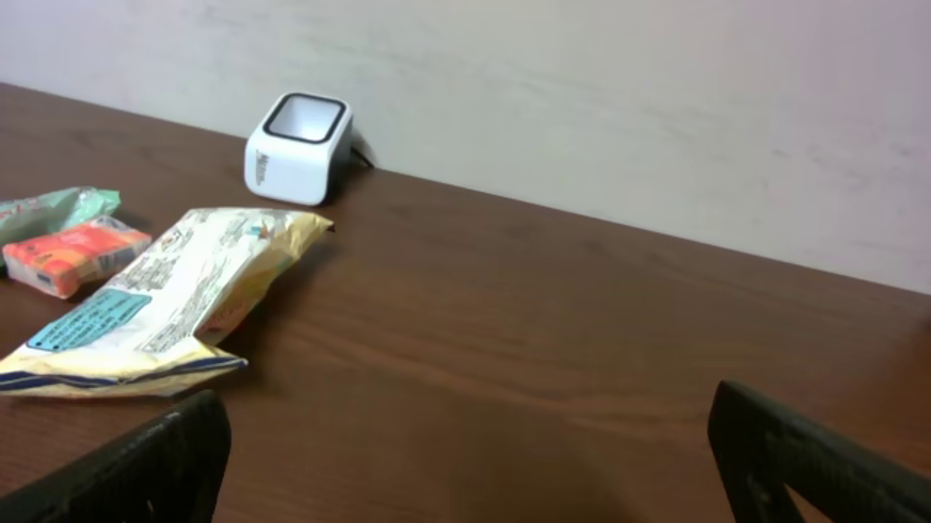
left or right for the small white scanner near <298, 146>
Left.
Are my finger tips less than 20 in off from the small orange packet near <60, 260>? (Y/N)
Y.
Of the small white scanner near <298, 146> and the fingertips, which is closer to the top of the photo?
The small white scanner near <298, 146>.
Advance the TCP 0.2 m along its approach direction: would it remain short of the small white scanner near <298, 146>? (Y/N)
Y.
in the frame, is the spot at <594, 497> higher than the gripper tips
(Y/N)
N.
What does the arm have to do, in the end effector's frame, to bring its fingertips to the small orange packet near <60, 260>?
10.7 in left, then 2.4 in down, then 8.3 in forward.
